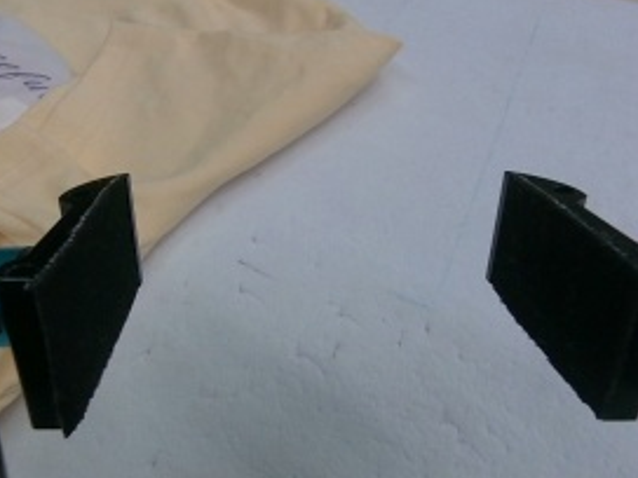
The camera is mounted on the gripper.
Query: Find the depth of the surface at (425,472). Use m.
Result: Roughly 0.140 metres.
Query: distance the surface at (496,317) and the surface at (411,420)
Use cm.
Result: Roughly 4.7 centimetres.
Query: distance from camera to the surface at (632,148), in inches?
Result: Roughly 9.0 inches.
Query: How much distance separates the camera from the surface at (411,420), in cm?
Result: Roughly 14.9 centimetres.
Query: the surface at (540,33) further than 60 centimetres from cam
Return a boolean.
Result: False
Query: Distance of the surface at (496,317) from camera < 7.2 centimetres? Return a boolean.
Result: False
